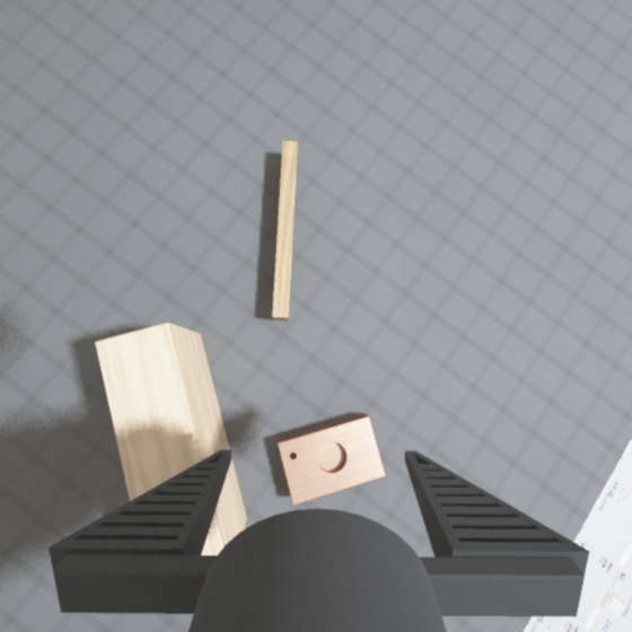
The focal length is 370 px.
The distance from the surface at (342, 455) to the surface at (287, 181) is 187 millimetres.
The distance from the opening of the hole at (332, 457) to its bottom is 5 millimetres.
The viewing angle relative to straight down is 9 deg.
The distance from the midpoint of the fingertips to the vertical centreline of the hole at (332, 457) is 28 millimetres.
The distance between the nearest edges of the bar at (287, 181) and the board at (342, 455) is 75 millimetres.
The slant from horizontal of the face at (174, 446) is 0 deg.
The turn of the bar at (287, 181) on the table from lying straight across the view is 87 deg.
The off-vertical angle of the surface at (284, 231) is 90 deg.
